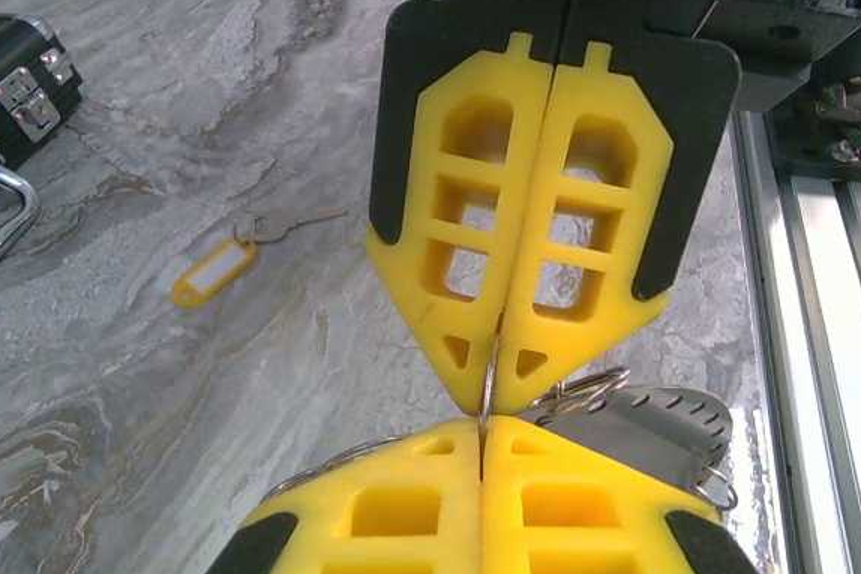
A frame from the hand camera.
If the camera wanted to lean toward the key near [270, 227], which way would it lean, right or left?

left

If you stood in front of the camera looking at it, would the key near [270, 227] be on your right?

yes

